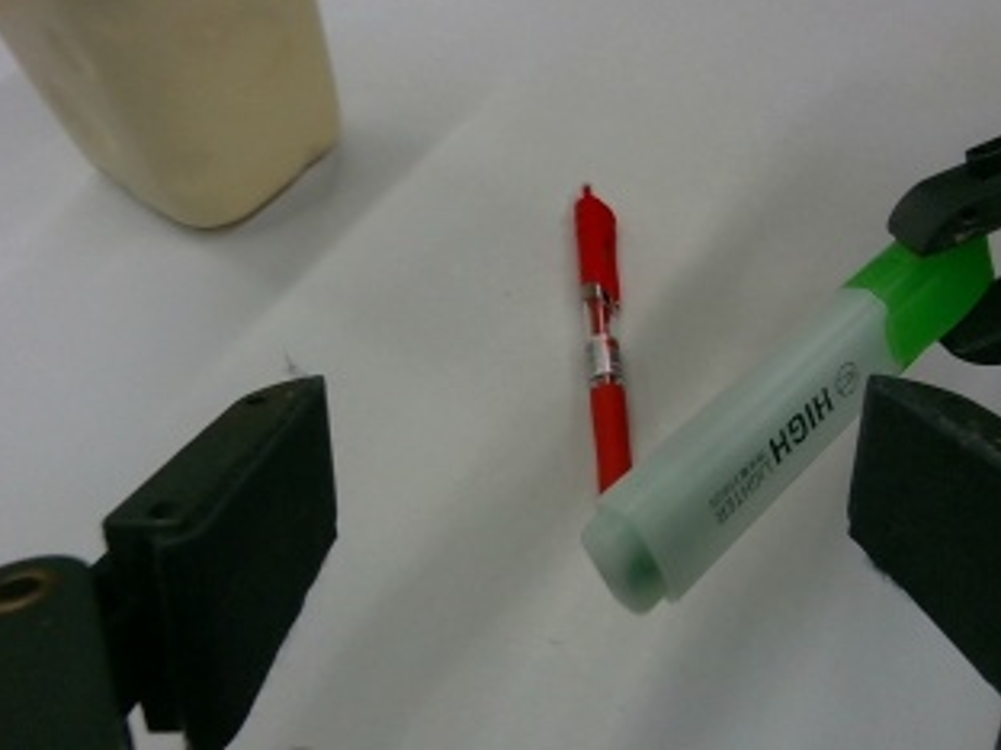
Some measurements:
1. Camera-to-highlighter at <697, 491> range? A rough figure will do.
Approx. 127 mm
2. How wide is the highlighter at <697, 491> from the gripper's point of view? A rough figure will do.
Approx. 22 mm
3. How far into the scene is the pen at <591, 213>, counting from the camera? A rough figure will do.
Approx. 271 mm
